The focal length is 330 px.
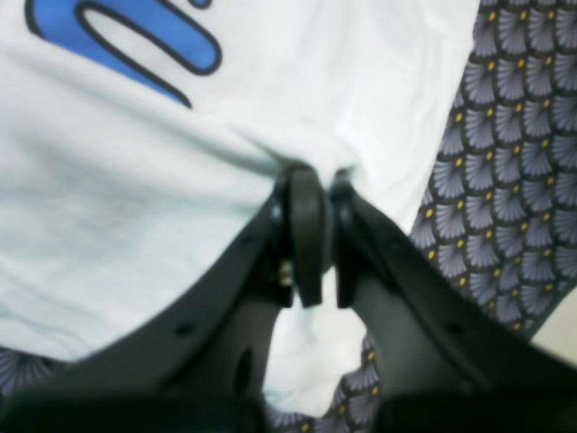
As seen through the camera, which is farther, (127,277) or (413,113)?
(413,113)

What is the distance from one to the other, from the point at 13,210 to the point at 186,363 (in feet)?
0.39

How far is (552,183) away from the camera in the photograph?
223 mm

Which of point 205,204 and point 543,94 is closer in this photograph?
point 205,204

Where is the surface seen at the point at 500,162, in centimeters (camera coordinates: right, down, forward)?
(14.7, -3.7, 21.4)

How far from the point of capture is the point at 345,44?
16.5cm

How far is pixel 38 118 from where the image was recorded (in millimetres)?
125

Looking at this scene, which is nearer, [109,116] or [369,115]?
[109,116]

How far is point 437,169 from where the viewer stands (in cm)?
20.0

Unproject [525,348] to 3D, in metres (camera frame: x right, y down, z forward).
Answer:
(0.039, 0.022, 0.051)

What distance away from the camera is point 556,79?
213mm

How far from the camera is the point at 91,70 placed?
0.429 ft

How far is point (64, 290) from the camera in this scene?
14.0 cm

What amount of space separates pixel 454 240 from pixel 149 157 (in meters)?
0.19

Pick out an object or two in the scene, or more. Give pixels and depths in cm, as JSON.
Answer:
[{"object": "T-shirt", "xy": [89, 169], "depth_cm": 13.3}]

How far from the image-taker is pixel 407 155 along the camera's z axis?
0.590 feet

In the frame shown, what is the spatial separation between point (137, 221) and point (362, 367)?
0.16 m

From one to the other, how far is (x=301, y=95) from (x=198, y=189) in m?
0.06
